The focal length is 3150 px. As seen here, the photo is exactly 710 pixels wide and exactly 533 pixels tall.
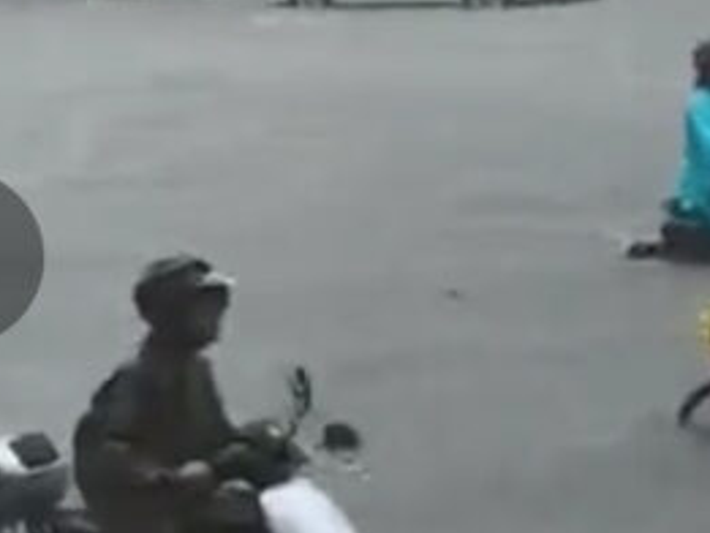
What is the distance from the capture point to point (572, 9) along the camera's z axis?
35.9 m

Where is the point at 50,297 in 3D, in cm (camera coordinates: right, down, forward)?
(-141, 14, 1457)

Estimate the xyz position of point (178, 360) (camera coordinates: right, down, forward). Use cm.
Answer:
(-41, 22, 739)

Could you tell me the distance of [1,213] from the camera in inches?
692

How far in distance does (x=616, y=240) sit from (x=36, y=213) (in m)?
3.66

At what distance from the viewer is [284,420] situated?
11.4m

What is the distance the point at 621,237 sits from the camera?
630 inches

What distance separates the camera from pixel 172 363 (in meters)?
7.39

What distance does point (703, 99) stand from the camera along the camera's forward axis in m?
14.6

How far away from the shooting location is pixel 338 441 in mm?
7919

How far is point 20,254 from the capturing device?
16.3 m

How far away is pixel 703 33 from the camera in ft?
98.6

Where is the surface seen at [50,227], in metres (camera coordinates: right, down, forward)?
(-1.67, -0.22, 17.22)
